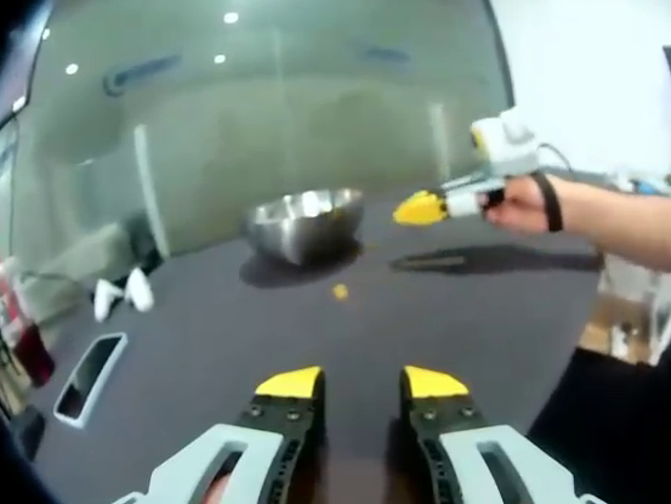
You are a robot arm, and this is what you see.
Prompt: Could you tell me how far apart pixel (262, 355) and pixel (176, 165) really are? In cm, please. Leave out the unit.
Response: 58.8

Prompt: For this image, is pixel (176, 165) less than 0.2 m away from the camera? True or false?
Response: false

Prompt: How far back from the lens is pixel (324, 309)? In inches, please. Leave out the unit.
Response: 10.9

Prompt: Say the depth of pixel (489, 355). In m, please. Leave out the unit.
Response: 0.165

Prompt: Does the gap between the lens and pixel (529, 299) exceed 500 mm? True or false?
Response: false

